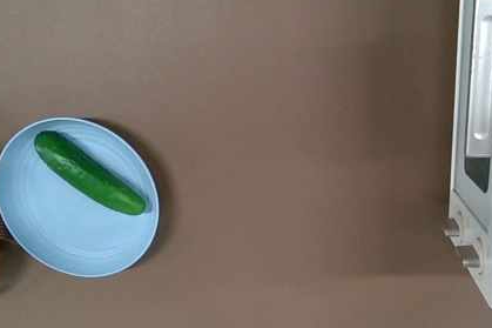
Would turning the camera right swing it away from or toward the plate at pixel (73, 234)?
away from
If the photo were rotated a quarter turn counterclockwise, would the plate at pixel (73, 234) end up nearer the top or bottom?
bottom
